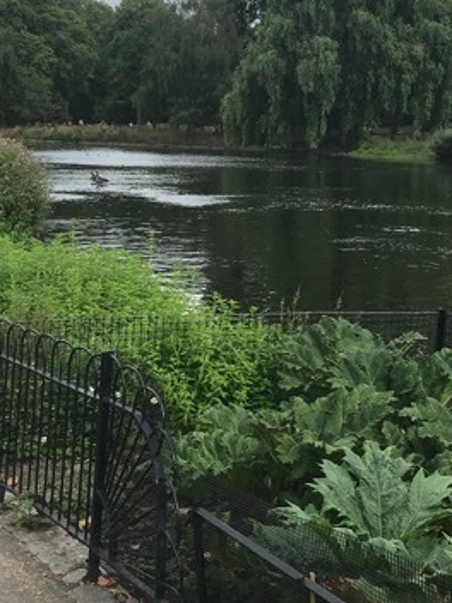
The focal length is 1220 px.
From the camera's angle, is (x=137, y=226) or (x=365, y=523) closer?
(x=365, y=523)

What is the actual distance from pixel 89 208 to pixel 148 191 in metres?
6.95

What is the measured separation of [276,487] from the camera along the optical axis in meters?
5.62

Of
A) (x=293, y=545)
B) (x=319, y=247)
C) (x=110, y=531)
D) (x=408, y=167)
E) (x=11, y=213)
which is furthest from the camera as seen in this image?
(x=408, y=167)

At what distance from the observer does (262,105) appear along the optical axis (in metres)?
59.5

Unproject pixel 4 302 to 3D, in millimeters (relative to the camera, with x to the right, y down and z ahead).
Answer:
(-1594, 1, 8970)

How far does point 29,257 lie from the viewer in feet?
32.9

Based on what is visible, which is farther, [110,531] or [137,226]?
[137,226]

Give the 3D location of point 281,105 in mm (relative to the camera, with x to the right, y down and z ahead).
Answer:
(2666, -9378, 57801)

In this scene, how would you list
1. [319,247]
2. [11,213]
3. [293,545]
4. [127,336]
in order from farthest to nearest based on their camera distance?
[319,247], [11,213], [127,336], [293,545]

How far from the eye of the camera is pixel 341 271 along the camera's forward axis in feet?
72.7

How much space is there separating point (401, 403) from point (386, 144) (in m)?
56.4

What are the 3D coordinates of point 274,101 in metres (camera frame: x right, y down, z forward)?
(2.32, -9.46, 57.29)

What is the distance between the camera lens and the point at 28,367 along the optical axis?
609 centimetres

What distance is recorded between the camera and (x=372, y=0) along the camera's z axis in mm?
57251

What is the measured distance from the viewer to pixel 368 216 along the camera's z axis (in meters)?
32.9

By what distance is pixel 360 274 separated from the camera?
71.4ft

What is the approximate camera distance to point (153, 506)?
4883 mm

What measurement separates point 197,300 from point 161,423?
478cm

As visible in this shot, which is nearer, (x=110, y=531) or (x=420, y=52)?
(x=110, y=531)

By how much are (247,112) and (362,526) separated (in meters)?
55.9

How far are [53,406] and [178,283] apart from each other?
495 centimetres

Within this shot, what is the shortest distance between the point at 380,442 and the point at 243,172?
45528mm
